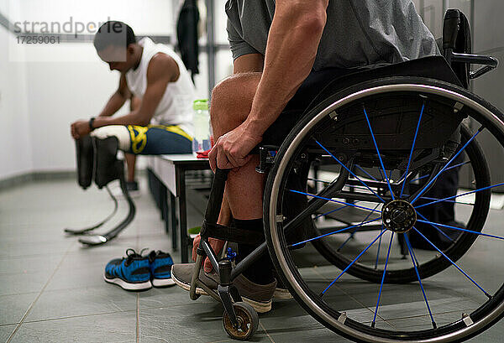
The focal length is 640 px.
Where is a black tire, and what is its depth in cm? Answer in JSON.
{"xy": [438, 258], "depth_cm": 212.2}
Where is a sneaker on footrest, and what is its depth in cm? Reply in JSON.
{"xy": [240, 283], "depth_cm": 194.5}
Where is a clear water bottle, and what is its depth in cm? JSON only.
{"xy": [201, 127], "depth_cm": 291.2}
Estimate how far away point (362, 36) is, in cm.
172.8
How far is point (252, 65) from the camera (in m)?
2.00
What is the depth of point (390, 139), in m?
1.67
